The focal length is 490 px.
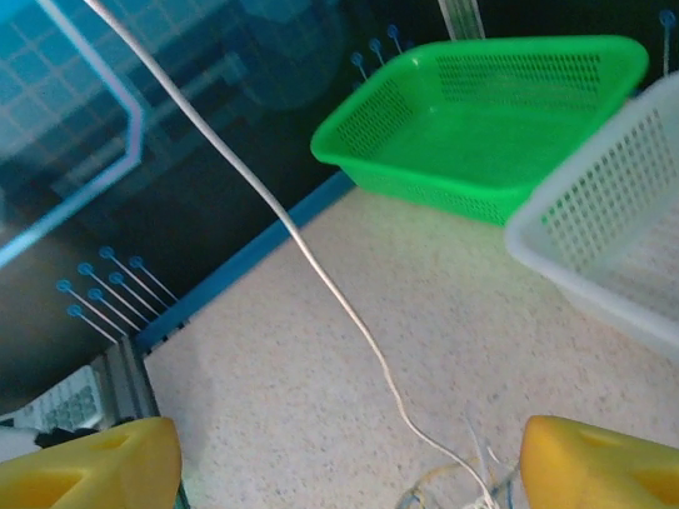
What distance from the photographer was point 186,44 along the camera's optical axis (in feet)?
2.05

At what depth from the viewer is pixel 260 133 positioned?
724 mm

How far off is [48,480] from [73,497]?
0.01 m

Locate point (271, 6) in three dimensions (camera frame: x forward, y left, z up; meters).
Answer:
(0.656, 0.090, 0.332)

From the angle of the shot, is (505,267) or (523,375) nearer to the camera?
(523,375)

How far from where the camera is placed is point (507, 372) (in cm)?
44.1

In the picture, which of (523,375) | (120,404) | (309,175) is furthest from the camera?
(309,175)

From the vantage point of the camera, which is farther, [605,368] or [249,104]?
[249,104]

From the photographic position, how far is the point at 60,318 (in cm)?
69.1

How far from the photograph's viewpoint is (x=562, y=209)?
427mm

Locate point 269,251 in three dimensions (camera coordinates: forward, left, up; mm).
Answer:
(742, 106, 4)

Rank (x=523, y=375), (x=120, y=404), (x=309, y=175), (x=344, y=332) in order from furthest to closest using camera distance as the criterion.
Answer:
(x=309, y=175), (x=120, y=404), (x=344, y=332), (x=523, y=375)

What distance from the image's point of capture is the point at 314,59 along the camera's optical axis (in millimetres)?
716

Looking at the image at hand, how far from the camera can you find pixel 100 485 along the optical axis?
0.07 metres

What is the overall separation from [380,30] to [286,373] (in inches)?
20.77

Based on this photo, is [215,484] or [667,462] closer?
[667,462]

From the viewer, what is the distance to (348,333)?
1.824 feet

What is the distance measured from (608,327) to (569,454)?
407mm

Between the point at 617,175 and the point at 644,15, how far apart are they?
258 mm

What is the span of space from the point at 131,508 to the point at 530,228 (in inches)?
15.54

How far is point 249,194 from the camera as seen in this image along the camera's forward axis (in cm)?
75.6

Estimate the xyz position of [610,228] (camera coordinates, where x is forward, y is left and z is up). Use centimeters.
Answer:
(45.7, -25.6, 2.5)

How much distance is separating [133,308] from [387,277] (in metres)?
0.40
